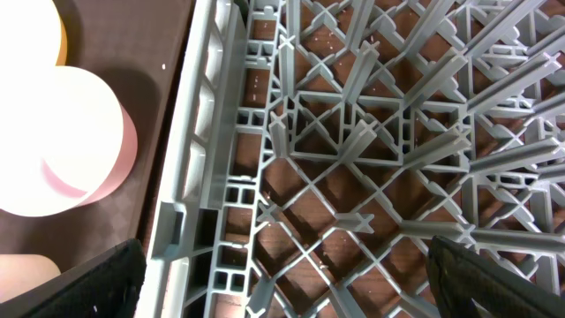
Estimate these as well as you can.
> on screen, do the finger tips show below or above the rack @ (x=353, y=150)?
Below
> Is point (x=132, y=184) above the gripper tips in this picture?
Yes
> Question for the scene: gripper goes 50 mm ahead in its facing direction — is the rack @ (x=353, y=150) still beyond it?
Yes
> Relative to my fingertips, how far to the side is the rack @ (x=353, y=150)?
50 mm to the right
